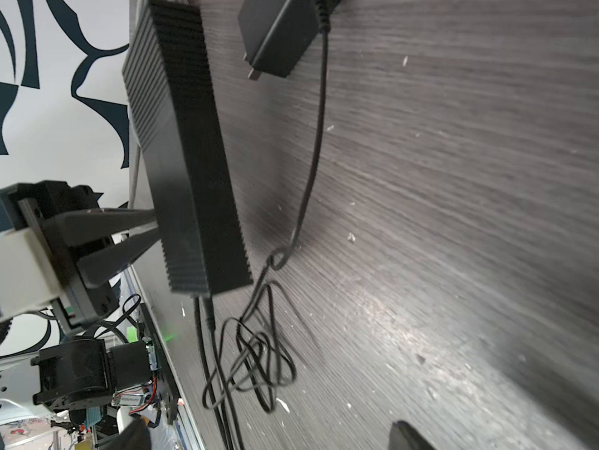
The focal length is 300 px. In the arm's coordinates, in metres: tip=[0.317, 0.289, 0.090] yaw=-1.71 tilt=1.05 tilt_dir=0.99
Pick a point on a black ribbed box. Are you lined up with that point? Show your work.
Black ribbed box: at (168, 81)
Where the gripper would land if it went straight down: (404, 375)
Offset right in the picture ≈ -0.079 m
Offset up in the picture ≈ 0.126 m
Picture right, in the arm's axes = (cos(yaw), sin(yaw)) = (cos(-1.71), sin(-1.71)) = (-0.139, -0.990)
Picture up, in the arm's axes = (-sin(yaw), cos(yaw)) = (0.990, -0.139)
Move = offset right * picture right + offset up * picture up = -0.079 * (-0.139, -0.990) + 0.126 * (0.990, -0.139) = (0.136, 0.061) m
Target = tip + move = (0.317, 0.289) + (0.136, 0.061) = (0.453, 0.350) m
Length of the move = sqrt(0.136^2 + 0.061^2) = 0.149 m
Lined up (within 0.02 m)? 0.149 >= 0.02, so no
